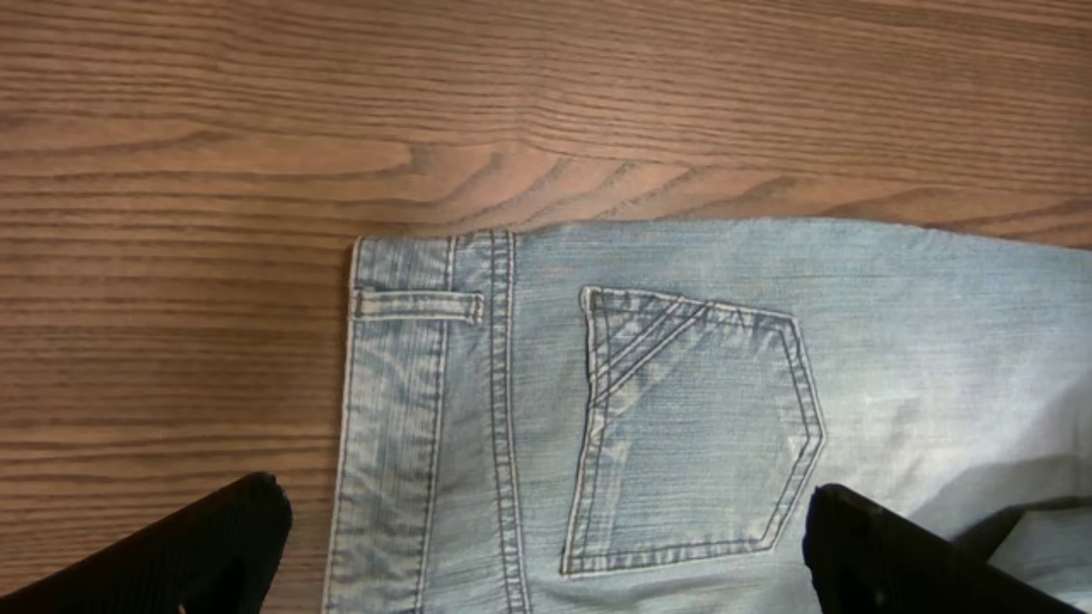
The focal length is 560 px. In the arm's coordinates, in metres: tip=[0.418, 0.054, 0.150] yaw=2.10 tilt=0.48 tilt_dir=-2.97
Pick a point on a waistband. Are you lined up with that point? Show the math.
Waistband: at (418, 307)
Where the gripper would land: (482, 380)
Gap right in the picture ≈ -0.028 m
Gap up in the picture ≈ 0.031 m
Picture right, in the arm's axes = (cos(yaw), sin(yaw)) = (cos(2.10), sin(2.10)) = (-0.505, 0.863)
Picture up, in the arm's axes = (-sin(yaw), cos(yaw)) = (-0.863, -0.505)
Move = gap right × picture right + gap up × picture up = -0.028 × (-0.505, 0.863) + 0.031 × (-0.863, -0.505) = (-0.013, -0.040) m
Target = tip + move = (0.418, 0.054) + (-0.013, -0.040) = (0.405, 0.014) m
Length of the move = √((-0.013)² + (-0.040)²) = 0.042 m
Lined up (within 0.02 m)? 0.042 ≥ 0.02, so no
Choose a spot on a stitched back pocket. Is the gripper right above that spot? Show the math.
Stitched back pocket: at (693, 425)
Where the gripper would land: (482, 380)
Gap right in the picture ≈ 0.102 m
Gap up in the picture ≈ -0.024 m
Picture right, in the arm's axes = (cos(yaw), sin(yaw)) = (cos(2.10), sin(2.10)) = (-0.505, 0.863)
Picture up, in the arm's axes = (-sin(yaw), cos(yaw)) = (-0.863, -0.505)
Move = gap right × picture right + gap up × picture up = 0.102 × (-0.505, 0.863) + (-0.024) × (-0.863, -0.505) = (-0.031, 0.100) m
Target = tip + move = (0.418, 0.054) + (-0.031, 0.100) = (0.387, 0.154) m
Length of the move = √((-0.031)² + 0.100²) = 0.105 m
Lined up (within 0.02 m)? 0.105 ≥ 0.02, so no
